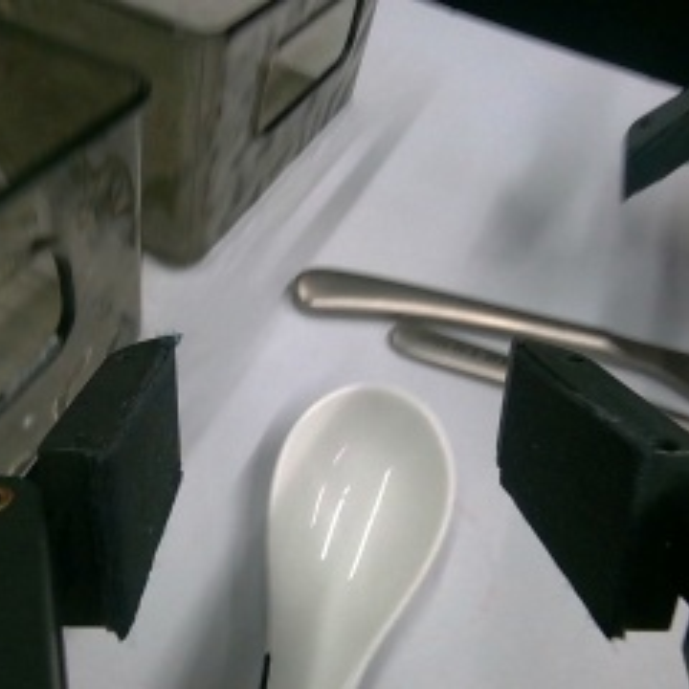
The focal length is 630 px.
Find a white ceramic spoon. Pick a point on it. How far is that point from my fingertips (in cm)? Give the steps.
Where the fingertips would meet: at (340, 386), depth: about 11.4 cm
White ceramic spoon: at (360, 489), depth: about 16.4 cm
Ahead = object depth - fingertip depth = 16.4 - 11.4 = 5.0 cm
Right of the fingertips: about 0.9 cm
Down from the fingertips: about 3.0 cm
Total distance = sqrt(ahead^2 + right^2 + down^2) = sqrt(5.0^2 + 0.9^2 + 3.0^2) = 5.9 cm
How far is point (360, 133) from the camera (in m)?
0.273
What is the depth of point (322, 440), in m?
0.170
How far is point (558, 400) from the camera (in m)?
0.081
